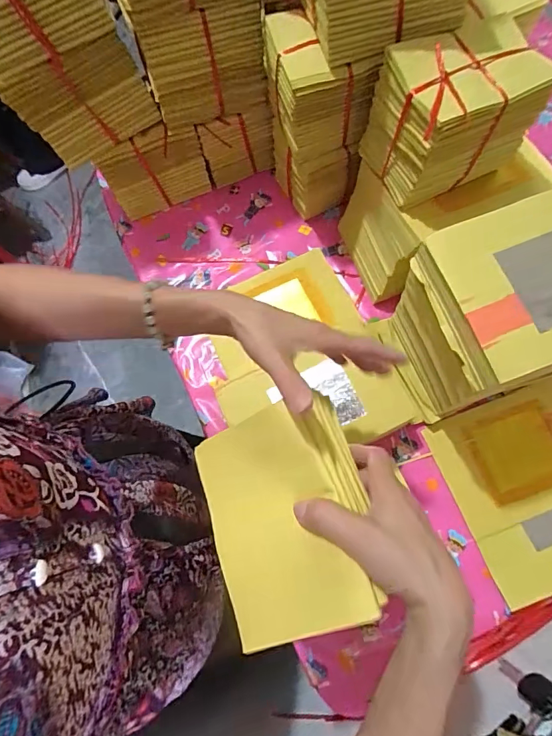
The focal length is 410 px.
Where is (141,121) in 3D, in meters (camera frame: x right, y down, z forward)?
(-0.198, -0.363, 0.595)

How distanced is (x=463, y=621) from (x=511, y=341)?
240 mm

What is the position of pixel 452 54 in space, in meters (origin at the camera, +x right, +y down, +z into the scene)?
(0.190, -0.337, 0.419)

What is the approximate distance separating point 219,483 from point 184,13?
564mm

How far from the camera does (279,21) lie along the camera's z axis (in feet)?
1.652

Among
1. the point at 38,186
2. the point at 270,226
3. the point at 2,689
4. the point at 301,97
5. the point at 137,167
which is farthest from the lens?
the point at 38,186

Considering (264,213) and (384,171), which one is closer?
(384,171)

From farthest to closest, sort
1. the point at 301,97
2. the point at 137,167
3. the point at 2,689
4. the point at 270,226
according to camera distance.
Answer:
1. the point at 270,226
2. the point at 137,167
3. the point at 301,97
4. the point at 2,689

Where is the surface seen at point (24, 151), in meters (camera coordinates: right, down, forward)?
(-1.035, -0.895, 1.690)

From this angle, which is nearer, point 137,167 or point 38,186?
point 137,167

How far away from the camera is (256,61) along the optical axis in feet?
1.861

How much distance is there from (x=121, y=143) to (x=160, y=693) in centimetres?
68.1

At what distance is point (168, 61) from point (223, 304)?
418 millimetres

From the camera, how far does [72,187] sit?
175.6cm

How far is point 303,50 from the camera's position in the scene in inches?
18.94

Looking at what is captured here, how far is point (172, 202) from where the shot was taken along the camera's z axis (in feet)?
2.391

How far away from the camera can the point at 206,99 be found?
591 millimetres

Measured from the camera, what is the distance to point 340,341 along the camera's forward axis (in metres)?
0.340

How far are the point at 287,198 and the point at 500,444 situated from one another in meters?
0.542

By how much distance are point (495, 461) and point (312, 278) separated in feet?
1.290

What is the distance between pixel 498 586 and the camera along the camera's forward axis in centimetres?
53.8

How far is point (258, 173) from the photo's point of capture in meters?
0.745

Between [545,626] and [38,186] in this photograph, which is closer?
[545,626]
